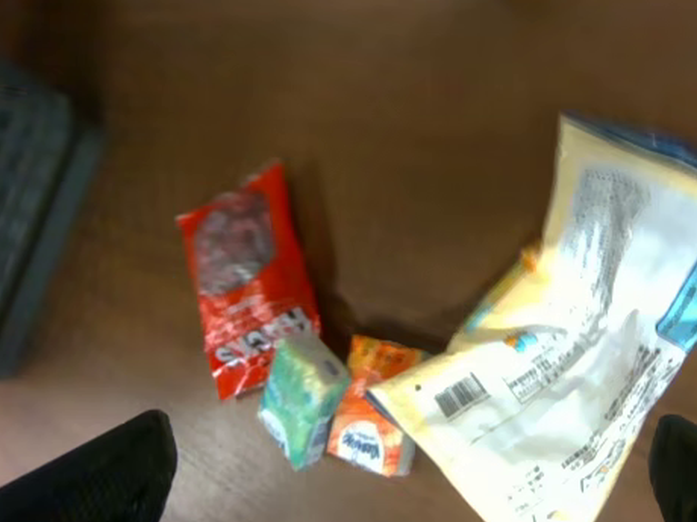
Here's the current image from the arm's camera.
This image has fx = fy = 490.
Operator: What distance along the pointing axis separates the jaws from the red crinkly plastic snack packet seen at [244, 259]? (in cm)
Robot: around 26.5 centimetres
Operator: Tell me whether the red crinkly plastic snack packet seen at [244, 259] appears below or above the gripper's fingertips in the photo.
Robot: above
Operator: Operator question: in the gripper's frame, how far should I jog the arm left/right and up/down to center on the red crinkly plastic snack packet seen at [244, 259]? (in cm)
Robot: left: 12.7 centimetres, down: 8.4 centimetres
